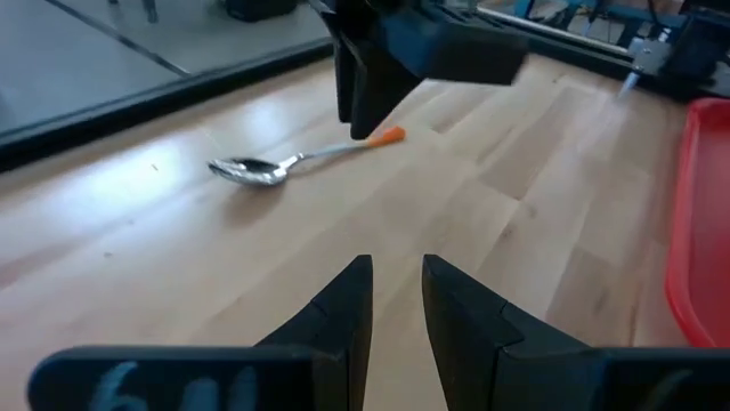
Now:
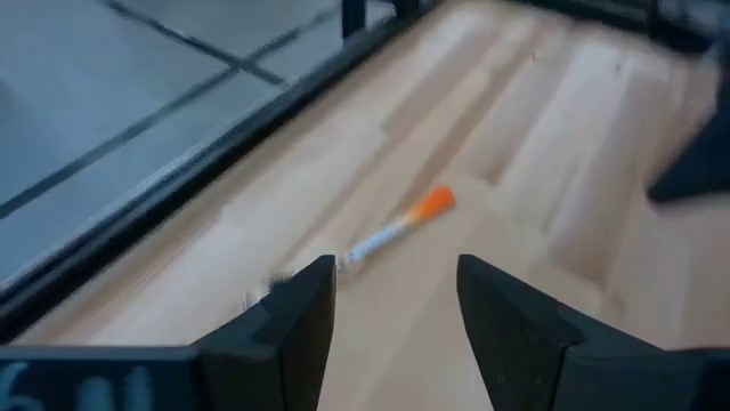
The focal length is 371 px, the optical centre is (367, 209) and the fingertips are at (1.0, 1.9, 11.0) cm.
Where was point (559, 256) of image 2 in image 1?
[488, 178]
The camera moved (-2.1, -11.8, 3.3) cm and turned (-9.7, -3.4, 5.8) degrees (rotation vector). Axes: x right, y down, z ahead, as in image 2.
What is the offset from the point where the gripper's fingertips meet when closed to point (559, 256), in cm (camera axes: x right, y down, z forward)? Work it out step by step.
Same point in image 1: (488, 178)
Lens distortion: small
Corrected for the turn = (488, 178) rotated by (9.7, 3.4, -5.8) degrees = (510, 98)
Shift in y = 98 - 256 = -158 px
Pixels from centre = 98 - 209 = -111 px
Depth = (focal length · move down - pixels from centre · move ahead) / shift = (371 · (-11.8) - (-111) · 3.3) / (-158) = (-4377.8 - (-366.3)) / (-158) = -4011.5 / (-158) = 25.4 cm
Right of the camera ≈ 13.3 cm
Down from the camera ≈ 3.2 cm
From the fingertips = (right, down, depth) - fingertips = (13.3, 3.2, 25.4) - (1.0, 1.9, 11.0) = (12.3, 1.3, 14.4) cm
Between the fingers? no
